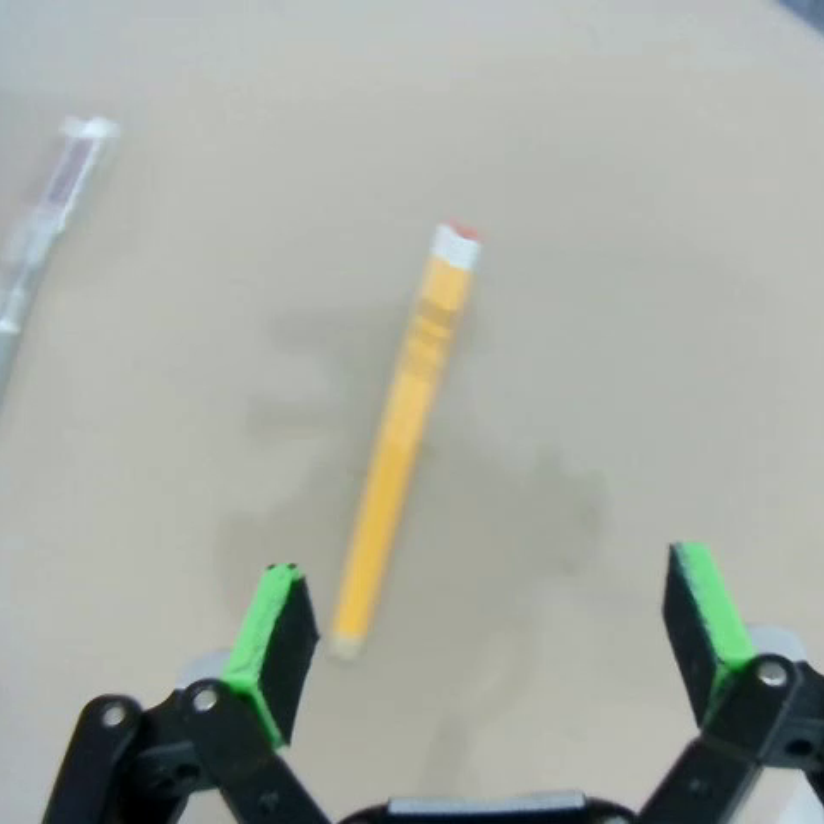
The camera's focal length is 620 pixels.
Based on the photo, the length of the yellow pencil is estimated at 181 mm.
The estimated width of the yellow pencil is 17 mm.
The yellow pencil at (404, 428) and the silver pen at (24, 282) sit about 169 mm from each other.
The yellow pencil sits 243 mm from the camera.
